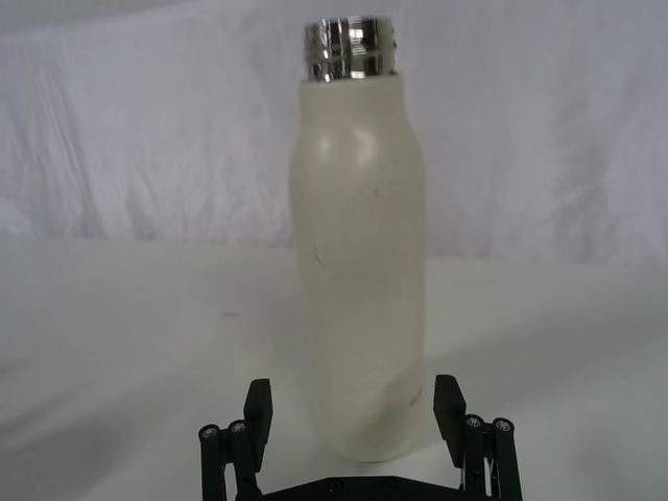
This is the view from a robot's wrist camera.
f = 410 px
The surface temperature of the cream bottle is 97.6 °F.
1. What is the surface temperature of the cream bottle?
The surface temperature of the cream bottle is 97.6 °F.
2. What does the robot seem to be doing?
Possibly reaching to grasp a bottle
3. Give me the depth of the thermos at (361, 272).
19.0 centimeters
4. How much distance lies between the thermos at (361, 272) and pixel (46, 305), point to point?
43.5 centimeters
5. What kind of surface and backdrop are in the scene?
There is a plain white surface with a wrinkled white cloth-like backdrop behind it.
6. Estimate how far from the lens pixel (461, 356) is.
32.2 centimeters
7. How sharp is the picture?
The picture is somewhat soft and blurry, with muted lighting.
